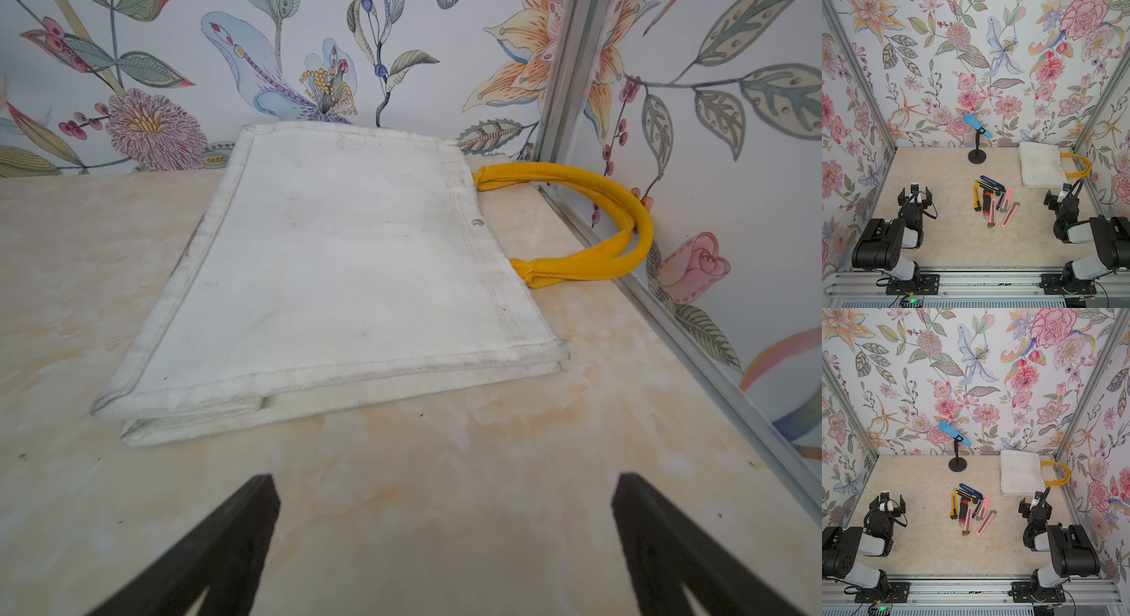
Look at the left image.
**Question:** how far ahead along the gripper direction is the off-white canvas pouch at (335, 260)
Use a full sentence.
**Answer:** Depth-wise, along the approach, the off-white canvas pouch at (335, 260) lies in front of the fingers by 195 millimeters.

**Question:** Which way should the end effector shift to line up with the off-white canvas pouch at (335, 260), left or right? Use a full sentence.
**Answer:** From the hand's current position, the off-white canvas pouch at (335, 260) is to the left.

